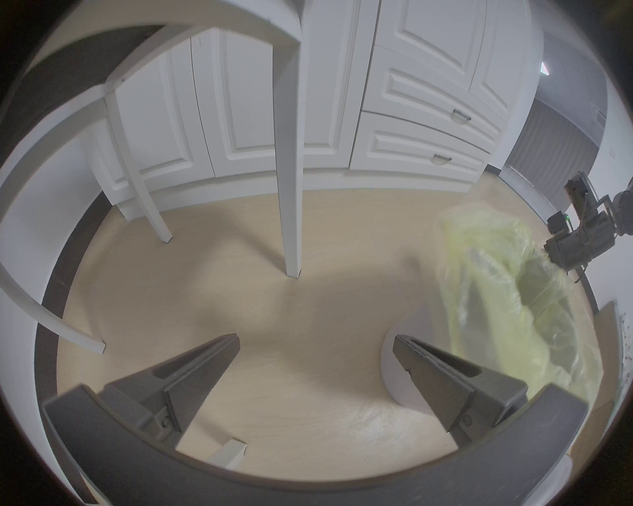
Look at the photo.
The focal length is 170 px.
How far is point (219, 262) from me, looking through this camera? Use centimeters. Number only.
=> 35.4
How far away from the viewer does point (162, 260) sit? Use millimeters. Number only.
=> 339
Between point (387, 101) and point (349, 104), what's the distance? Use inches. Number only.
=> 4.4
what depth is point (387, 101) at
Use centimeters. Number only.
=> 34.8
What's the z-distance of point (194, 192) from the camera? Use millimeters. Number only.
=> 439
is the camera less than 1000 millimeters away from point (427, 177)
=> yes
